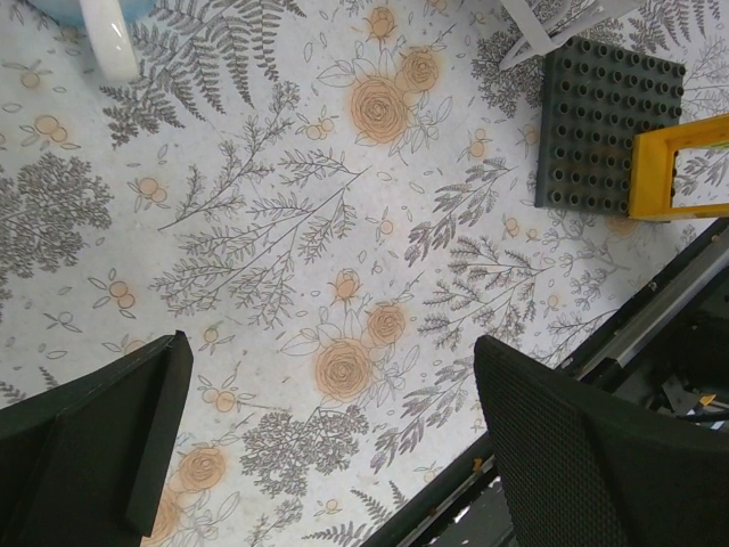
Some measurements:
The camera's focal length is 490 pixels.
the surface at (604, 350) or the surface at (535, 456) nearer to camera Going with the surface at (535, 456).
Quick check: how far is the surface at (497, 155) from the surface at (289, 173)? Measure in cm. It comes to 15.3 centimeters.
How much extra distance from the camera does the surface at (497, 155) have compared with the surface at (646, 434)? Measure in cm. 28.4 centimeters farther.
